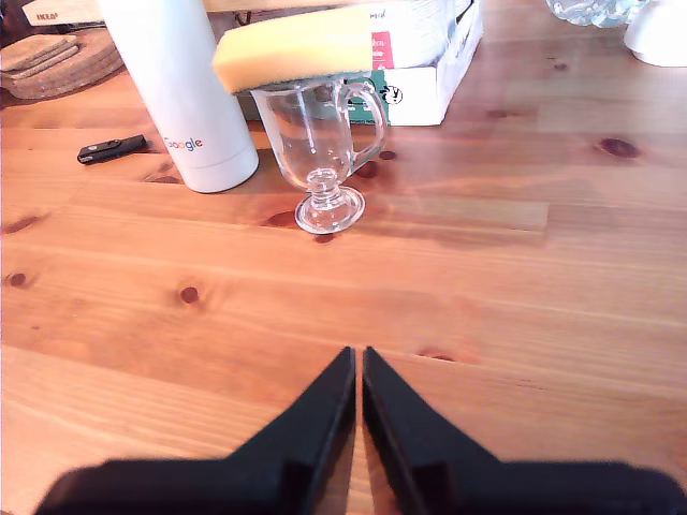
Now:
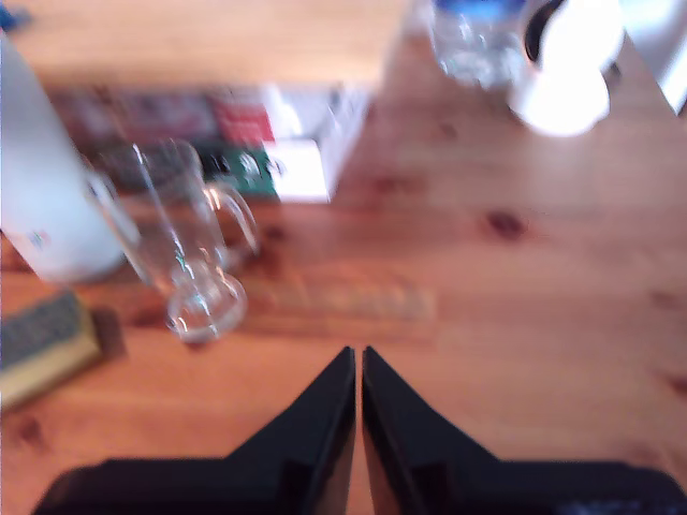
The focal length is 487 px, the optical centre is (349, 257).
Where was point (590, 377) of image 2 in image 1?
out of view
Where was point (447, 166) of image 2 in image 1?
[558, 99]
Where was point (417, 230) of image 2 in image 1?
[526, 153]
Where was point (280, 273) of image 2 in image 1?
[395, 187]
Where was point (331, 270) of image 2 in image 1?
[442, 186]
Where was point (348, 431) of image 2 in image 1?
on the gripper
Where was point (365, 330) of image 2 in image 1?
[475, 234]
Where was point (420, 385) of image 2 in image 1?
[528, 277]
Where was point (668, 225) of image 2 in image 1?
out of view
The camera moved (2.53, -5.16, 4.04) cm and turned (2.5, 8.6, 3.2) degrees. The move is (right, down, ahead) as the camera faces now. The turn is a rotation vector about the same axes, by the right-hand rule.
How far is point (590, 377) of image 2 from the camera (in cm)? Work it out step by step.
In image 1: out of view, so can't triangulate
Estimated depth ≈ 26.8 cm
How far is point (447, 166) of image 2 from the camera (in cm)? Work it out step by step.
In image 1: (558, 99)
Lens distortion: small
Corrected for the turn = (558, 99) rotated by (-2.5, -8.6, -3.2) degrees = (466, 121)
Disparity in y = 121 - 166 = -45 px
Pixels from centre = 121 - 257 = -136 px
Depth = (focal length · move down - pixels from centre · move ahead) / disparity = (487 · (-5.16) - (-136) · 4.04) / (-45) = (-2512.92 - (-549.44)) / (-45) = -1963.48 / (-45) = 43.6 cm
